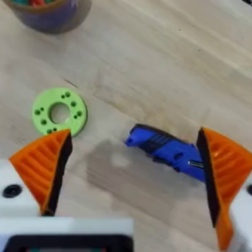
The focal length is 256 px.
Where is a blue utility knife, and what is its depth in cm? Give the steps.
Pixel: (164, 150)
Edges: (163, 163), (175, 137)
Apparent size = sqrt((175 - 163)**2 + (163 - 137)**2) = 29 px
Real size ~ 4.8 cm
Depth = focal length * real size / apparent size = 256 * 4.8 / 29 = 42.4 cm
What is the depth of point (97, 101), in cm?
45.9
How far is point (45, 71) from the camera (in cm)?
45.3
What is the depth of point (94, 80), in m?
0.461
